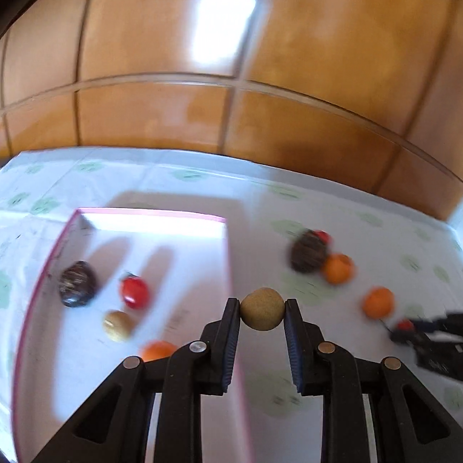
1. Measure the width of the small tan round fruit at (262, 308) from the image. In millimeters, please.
Roughly 24 mm.
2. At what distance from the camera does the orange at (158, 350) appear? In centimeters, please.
I'd estimate 13.3 cm.
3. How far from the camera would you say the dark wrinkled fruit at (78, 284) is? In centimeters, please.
About 14.4 cm from the camera.
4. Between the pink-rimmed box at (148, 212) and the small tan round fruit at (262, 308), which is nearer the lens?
I'd say the small tan round fruit.
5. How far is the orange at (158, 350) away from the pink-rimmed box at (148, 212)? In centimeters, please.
I get 15.5 cm.
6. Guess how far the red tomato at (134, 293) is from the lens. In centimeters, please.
The red tomato at (134, 293) sits about 16.3 cm away.
